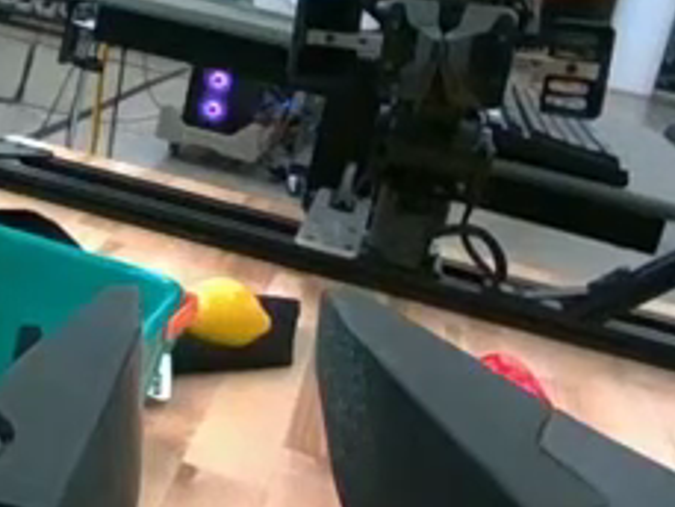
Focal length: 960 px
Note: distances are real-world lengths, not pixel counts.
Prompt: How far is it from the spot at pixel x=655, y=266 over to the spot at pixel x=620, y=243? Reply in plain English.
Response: The distance of the spot at pixel x=655, y=266 from the spot at pixel x=620, y=243 is about 31.4 centimeters.

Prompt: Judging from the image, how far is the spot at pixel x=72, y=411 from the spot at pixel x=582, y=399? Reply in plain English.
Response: The spot at pixel x=72, y=411 and the spot at pixel x=582, y=399 are 68.6 centimeters apart.

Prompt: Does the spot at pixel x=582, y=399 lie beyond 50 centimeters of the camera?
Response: Yes

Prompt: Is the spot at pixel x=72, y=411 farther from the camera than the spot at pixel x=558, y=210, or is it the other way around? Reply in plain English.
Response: Out of the spot at pixel x=72, y=411 and the spot at pixel x=558, y=210, the one further from the camera is the spot at pixel x=558, y=210.

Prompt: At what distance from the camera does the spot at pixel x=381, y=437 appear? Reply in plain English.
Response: The scene depth at the spot at pixel x=381, y=437 is 8.9 centimeters.

